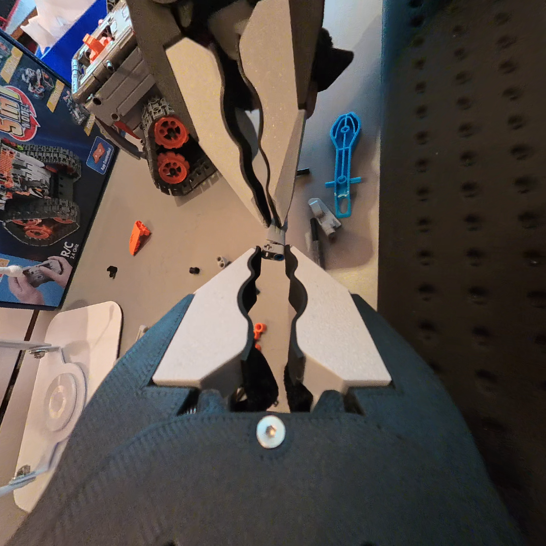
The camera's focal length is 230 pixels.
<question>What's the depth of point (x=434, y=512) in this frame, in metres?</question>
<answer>Close to 0.04 m.</answer>
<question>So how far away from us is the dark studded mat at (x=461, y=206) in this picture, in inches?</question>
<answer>Close to 5 in.</answer>
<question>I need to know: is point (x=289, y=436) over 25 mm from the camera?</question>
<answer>Yes</answer>
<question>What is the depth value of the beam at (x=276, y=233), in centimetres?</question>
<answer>About 15 cm from the camera.</answer>
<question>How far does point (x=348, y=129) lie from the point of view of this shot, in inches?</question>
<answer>It's 8 in away.</answer>
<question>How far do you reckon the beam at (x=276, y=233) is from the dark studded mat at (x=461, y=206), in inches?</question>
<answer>approx 4 in</answer>
